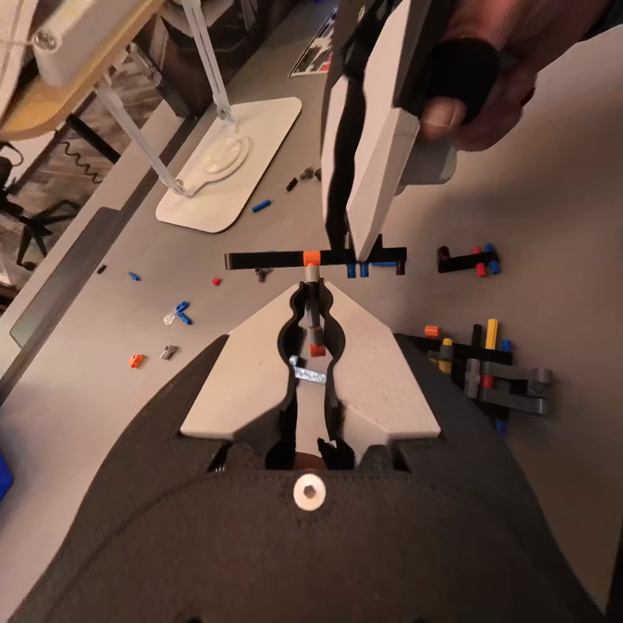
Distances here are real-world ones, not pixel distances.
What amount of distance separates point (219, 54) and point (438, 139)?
0.514 metres

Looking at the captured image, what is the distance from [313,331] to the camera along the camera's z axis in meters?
0.139

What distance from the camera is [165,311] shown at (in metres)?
0.305

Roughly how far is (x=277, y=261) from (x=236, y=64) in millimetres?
537

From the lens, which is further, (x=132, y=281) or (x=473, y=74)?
(x=132, y=281)

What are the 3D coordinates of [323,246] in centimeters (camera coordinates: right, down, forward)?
(1.2, -6.3, 25.4)

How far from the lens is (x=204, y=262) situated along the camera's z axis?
31.1cm

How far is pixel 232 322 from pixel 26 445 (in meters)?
0.297

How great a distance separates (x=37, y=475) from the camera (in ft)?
0.923

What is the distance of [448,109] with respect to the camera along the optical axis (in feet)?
0.380

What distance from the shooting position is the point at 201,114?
0.459m

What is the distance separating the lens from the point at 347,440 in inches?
2.85

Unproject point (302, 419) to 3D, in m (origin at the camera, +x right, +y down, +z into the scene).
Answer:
(-0.007, 0.082, 0.200)

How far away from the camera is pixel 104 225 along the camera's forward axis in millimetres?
444

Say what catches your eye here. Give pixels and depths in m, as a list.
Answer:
- short grey axle (313, 313): 0.139 m
- grey table (101, 387): 0.296 m
- long black beam (286, 260): 0.136 m
- orange connector (311, 258): 0.132 m

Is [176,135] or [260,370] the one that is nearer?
[260,370]

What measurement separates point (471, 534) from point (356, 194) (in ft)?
0.409

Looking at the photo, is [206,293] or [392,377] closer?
[392,377]
